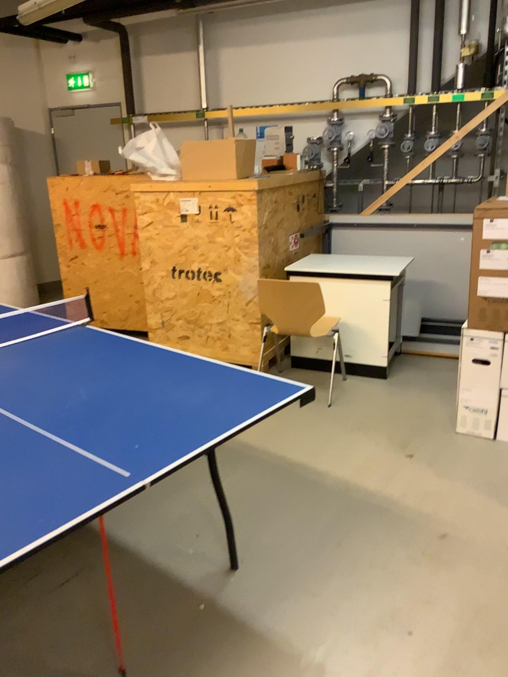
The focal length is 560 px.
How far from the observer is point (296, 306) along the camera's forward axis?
3438 millimetres

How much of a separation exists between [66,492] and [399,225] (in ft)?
13.3

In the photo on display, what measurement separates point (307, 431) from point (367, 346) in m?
0.92

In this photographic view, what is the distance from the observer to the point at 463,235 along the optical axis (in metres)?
4.62

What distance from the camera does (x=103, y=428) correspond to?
67.6 inches

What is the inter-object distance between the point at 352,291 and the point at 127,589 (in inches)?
96.4

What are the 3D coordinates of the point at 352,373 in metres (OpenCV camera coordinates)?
(0.72, 0.30, 4.07)

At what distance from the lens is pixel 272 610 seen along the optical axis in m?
1.97

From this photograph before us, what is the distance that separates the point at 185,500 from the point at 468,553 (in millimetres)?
1243

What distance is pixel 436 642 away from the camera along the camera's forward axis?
5.97 ft

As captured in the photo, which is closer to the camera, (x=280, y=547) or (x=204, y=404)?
(x=204, y=404)

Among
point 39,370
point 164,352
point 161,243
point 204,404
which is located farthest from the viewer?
point 161,243

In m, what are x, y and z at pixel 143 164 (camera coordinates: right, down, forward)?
(-0.77, -1.16, 3.91)

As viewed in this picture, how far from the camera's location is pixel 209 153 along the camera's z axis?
385 centimetres

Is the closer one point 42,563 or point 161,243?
point 42,563

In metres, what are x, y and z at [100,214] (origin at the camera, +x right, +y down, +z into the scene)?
(-1.31, -1.01, 4.83)

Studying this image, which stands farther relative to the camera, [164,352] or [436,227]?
[436,227]

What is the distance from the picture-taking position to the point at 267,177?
13.2ft

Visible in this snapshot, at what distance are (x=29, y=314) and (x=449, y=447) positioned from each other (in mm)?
2303

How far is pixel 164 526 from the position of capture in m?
2.45

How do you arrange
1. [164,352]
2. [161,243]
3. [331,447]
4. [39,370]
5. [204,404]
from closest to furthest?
[204,404], [39,370], [164,352], [331,447], [161,243]

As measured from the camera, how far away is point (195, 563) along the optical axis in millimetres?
2209

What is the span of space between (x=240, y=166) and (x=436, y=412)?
7.12 feet
